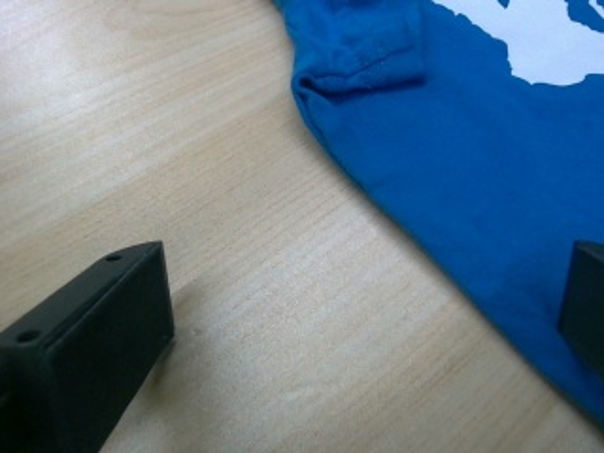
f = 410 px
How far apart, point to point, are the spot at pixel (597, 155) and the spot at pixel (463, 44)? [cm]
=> 5.8 cm
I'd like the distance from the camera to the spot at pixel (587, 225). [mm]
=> 105 mm
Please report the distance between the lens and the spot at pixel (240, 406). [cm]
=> 9.1 cm
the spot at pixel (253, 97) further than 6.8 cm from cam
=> yes
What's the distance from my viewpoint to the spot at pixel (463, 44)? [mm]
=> 138 mm
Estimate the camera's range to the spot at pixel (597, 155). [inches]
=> 4.5 in
